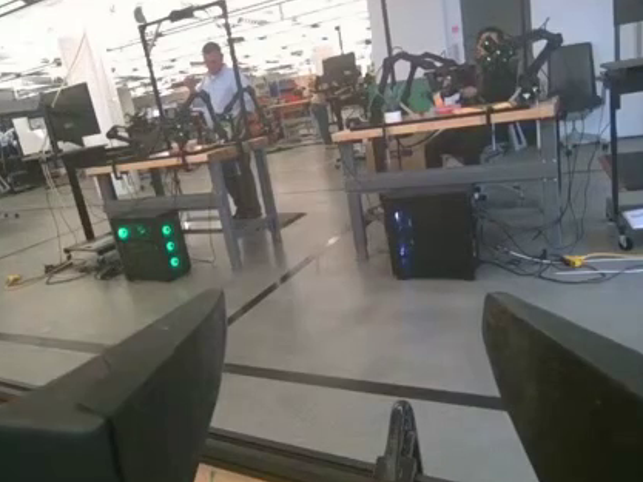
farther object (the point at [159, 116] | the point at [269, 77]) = the point at [269, 77]
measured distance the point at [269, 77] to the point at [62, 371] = 2.8m
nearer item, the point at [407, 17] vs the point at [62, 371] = the point at [62, 371]
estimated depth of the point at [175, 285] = 3.1m
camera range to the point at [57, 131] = 3.2m
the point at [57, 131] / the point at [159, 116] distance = 0.7m
